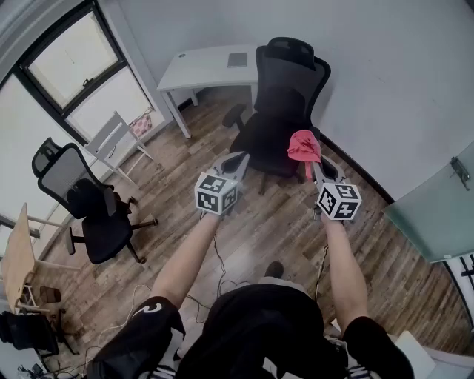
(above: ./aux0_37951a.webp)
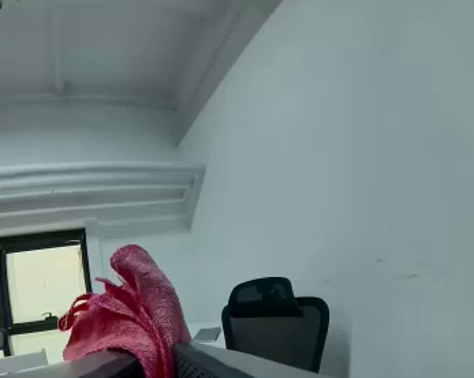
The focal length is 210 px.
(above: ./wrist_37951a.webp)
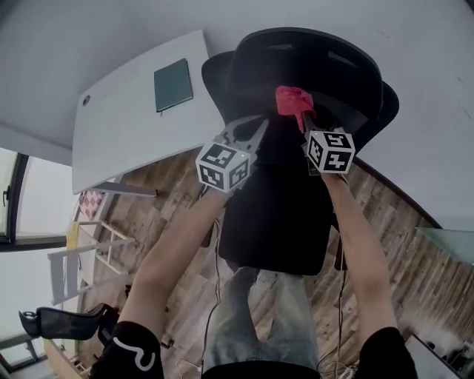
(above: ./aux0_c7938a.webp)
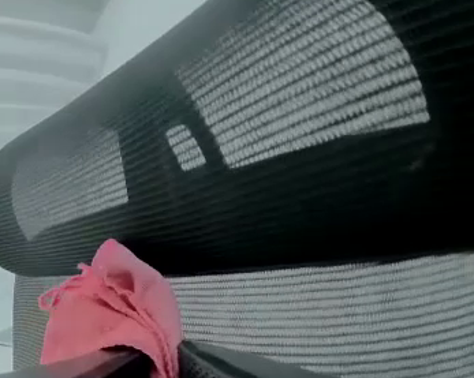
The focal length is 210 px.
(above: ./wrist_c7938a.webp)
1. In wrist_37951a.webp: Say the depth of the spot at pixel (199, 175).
6.3 ft
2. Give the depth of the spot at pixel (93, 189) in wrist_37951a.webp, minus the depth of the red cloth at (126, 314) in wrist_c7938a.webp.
4.5 ft
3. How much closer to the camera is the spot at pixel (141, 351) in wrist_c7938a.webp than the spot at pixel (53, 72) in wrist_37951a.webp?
4.8 ft
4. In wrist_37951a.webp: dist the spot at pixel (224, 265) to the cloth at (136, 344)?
5.3 ft
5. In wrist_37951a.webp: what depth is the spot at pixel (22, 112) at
4.5 ft
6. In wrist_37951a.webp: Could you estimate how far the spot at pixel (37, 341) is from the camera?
2.9 ft
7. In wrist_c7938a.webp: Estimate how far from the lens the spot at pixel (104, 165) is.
0.4 ft
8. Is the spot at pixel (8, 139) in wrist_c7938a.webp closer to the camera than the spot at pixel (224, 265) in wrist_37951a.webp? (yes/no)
yes
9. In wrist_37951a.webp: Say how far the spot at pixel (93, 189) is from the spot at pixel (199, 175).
3.1 ft
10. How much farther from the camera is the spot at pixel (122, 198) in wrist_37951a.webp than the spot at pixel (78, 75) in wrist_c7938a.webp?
2.5 ft
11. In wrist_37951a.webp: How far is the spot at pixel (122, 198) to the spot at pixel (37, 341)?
5.3 ft
